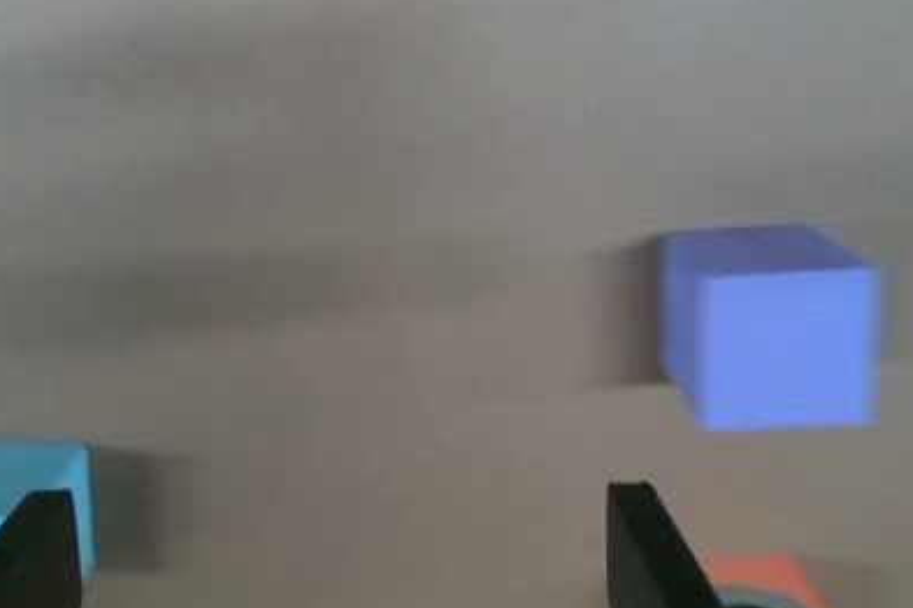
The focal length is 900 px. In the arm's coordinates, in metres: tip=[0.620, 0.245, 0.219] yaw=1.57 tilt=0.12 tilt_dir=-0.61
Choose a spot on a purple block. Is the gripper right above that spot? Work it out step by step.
Purple block: at (767, 323)
Spot straight below the gripper: (407, 206)
Offset right in the picture ≈ 0.132 m
Offset up in the picture ≈ -0.028 m
Picture right, in the arm's axes = (cos(yaw), sin(yaw)) = (cos(1.57), sin(1.57)) = (0.001, 1.000)
Picture up, in the arm's axes = (-sin(yaw), cos(yaw)) = (-1.000, 0.001)
Move = offset right × picture right + offset up × picture up = 0.132 × (0.001, 1.000) + (-0.028) × (-1.000, 0.001) = (0.028, 0.132) m
Target = tip + move = (0.620, 0.245) + (0.028, 0.132) = (0.648, 0.377) m
Distance to move = √(0.028² + 0.132²) = 0.135 m
Lined up (within 0.02 m)? 0.135 ≥ 0.02, so no
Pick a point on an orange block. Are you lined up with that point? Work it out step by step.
Orange block: at (781, 585)
Spot straight below the gripper: (407, 206)
Offset right in the picture ≈ 0.164 m
Offset up in the picture ≈ -0.170 m
Picture right, in the arm's axes = (cos(yaw), sin(yaw)) = (cos(1.57), sin(1.57)) = (0.001, 1.000)
Picture up, in the arm's axes = (-sin(yaw), cos(yaw)) = (-1.000, 0.001)
Move = offset right × picture right + offset up × picture up = 0.164 × (0.001, 1.000) + (-0.170) × (-1.000, 0.001) = (0.170, 0.164) m
Target = tip + move = (0.620, 0.245) + (0.170, 0.164) = (0.790, 0.409) m
Distance to move = √(0.170² + 0.164²) = 0.236 m
Lined up (within 0.02 m)? 0.236 ≥ 0.02, so no
